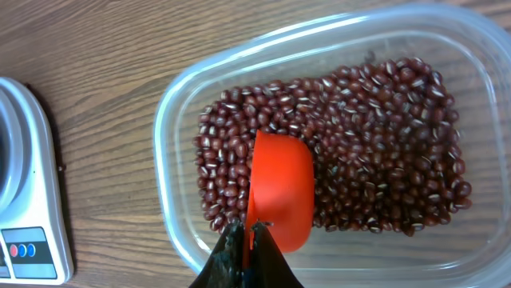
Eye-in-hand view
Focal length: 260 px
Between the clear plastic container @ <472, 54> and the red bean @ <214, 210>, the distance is eighteen centimetres.
